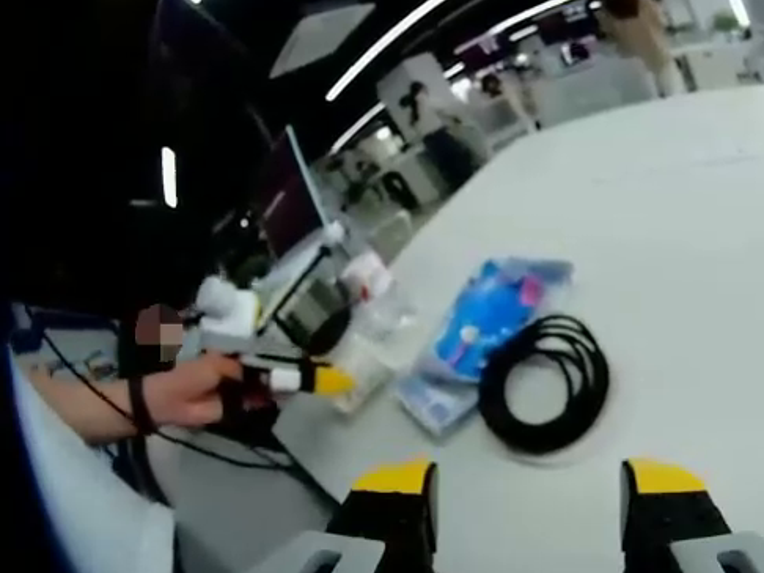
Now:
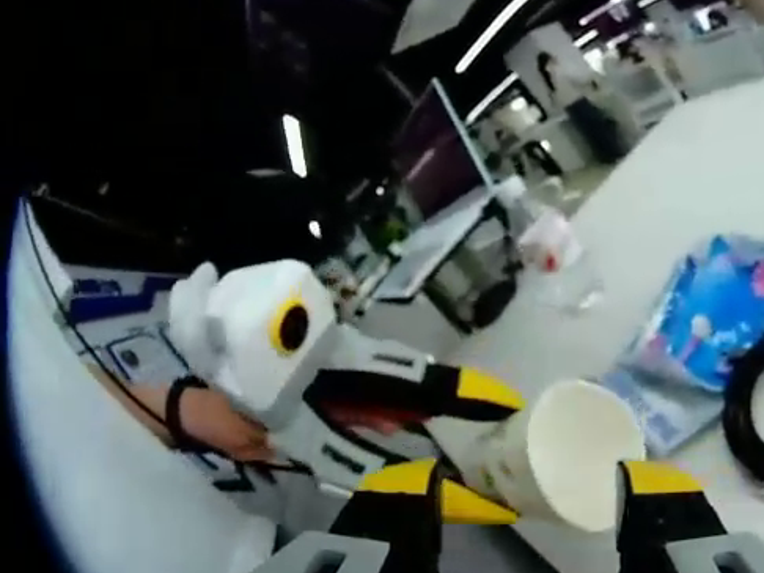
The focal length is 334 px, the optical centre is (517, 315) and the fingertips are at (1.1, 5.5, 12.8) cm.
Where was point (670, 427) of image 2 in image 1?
[445, 412]
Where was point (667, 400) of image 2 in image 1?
[445, 393]
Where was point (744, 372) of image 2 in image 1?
[496, 365]
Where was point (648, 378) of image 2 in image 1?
[432, 378]
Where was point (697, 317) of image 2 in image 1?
[465, 327]
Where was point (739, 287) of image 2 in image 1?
[507, 299]
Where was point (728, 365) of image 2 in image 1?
[486, 362]
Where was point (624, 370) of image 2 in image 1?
[417, 374]
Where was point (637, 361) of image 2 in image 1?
[421, 366]
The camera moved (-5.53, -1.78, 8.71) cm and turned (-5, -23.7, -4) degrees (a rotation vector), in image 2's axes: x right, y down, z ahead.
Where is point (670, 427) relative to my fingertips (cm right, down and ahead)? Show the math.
Same point in image 1: (445, 412)
Lens distortion: too large to triangulate
Depth ≈ 20.5 cm
Right of the camera ≈ 10.6 cm
Down from the camera ≈ 7.8 cm
From the fingertips = (right, down, depth) - fingertips = (10.6, 7.8, 20.5) - (1.1, 5.5, 12.8) = (9.5, 2.3, 7.7) cm
If I closed now, would that point be between the fingertips? no
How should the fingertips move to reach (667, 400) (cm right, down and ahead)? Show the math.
Same point in image 1: (445, 393)
Lens distortion: too large to triangulate
Depth ≈ 22.6 cm
Right of the camera ≈ 11.1 cm
Down from the camera ≈ 6.4 cm
From the fingertips = (right, down, depth) - fingertips = (11.1, 6.4, 22.6) - (1.1, 5.5, 12.8) = (10.0, 0.9, 9.8) cm
If I closed now, would that point be between the fingertips? no
